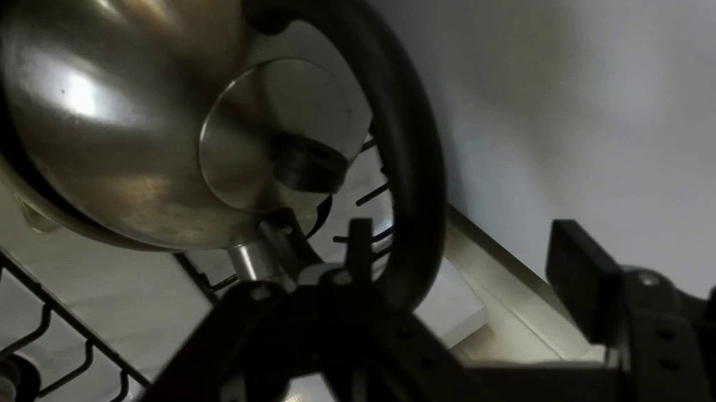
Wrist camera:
depth of the point at (x=436, y=47)
I need it in m.
Answer: 0.558 metres
depth of the point at (x=461, y=105)
I need it in m.
Answer: 0.577 metres
depth of the point at (x=157, y=7)
I need it in m.
Answer: 0.177 metres
depth of the point at (x=633, y=365)
I need it in m.
Answer: 0.087 metres
depth of the point at (x=646, y=217)
I need it in m.
Answer: 0.426 metres
